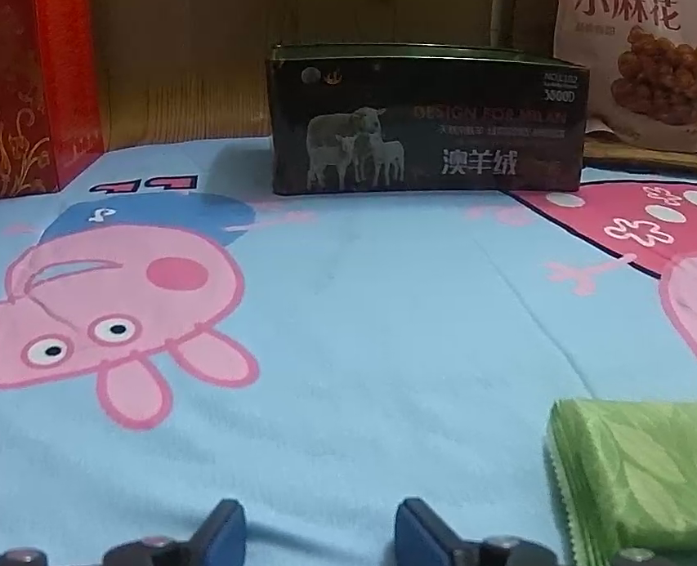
In camera coordinates, the black tin box at pixel (426, 121) has a depth of 355 mm.
The distance of point (394, 91) from the cartoon-pig bedsheet at pixel (356, 319) is about 165 mm.
The cartoon-pig bedsheet at pixel (356, 319) sits 243 mm from the camera.
Seen from the camera, point (650, 425) lies at a depth of 162 mm.
The direct distance between the black tin box at pixel (426, 121) and point (650, 425) works out to 241 mm.
Point (547, 143) and point (265, 257) are 200 mm apart.
Comparing how far point (394, 91) and point (456, 17) are from the camera, the nearer is point (394, 91).
The distance between the camera and point (148, 453) comes out to 178 mm.
